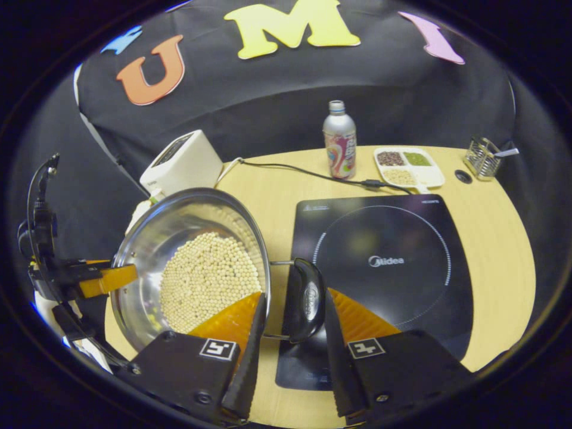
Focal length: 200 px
Q: Let me know the depth of the spot at pixel (187, 180). Answer in cm. Roughly is fine. Answer in JSON.
A: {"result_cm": 42}
Q: At what distance from the camera does the pot located at (193, 268) appear? Answer in cm. Roughly is fine. Answer in JSON.
A: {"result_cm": 25}
Q: Please give distance of the divided dish located at (408, 165) from the pot located at (193, 268). Answer in cm. Roughly is fine. Answer in JSON.
A: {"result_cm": 51}
Q: Can you tell me which is farther away, the spot at pixel (142, 136) or the induction cooktop located at (384, 274)? Answer in JSON.
A: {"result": "spot at pixel (142, 136)"}
Q: From the camera, how far is the bottle located at (339, 149)? Answer in cm. Roughly is fine. Answer in JSON.
A: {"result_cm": 36}
